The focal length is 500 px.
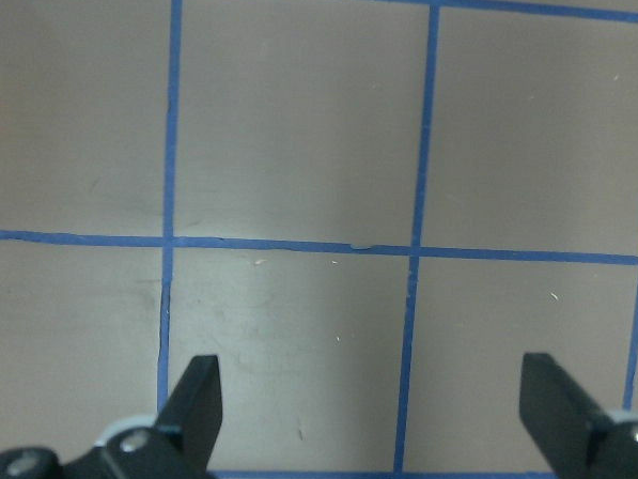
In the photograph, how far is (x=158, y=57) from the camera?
0.461 m

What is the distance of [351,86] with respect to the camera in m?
0.472

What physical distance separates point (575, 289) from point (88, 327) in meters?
0.486

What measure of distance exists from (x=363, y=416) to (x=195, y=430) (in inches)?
16.49

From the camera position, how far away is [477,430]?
51.7 cm

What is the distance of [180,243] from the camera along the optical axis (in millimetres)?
481

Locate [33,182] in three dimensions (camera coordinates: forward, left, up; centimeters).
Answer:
(46.8, 26.3, 5.3)

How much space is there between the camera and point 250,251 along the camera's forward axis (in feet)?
1.591

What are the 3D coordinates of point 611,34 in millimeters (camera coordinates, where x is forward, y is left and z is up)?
(478, -285, 199)

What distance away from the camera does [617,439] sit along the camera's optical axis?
0.097 m

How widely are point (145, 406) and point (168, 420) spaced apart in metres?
0.428

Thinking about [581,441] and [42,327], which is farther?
[42,327]

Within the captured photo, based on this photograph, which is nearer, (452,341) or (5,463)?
(5,463)

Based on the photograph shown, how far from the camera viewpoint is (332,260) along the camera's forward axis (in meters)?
0.490

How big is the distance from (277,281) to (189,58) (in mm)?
223

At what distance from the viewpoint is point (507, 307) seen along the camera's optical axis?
0.503m

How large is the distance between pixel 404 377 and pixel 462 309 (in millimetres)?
91

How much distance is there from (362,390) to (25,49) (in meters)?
0.450

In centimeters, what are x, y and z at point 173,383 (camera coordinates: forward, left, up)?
(49.5, 14.3, -14.1)

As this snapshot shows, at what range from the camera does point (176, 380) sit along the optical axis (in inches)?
19.50

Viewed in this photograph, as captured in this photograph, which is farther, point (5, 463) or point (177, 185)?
point (177, 185)
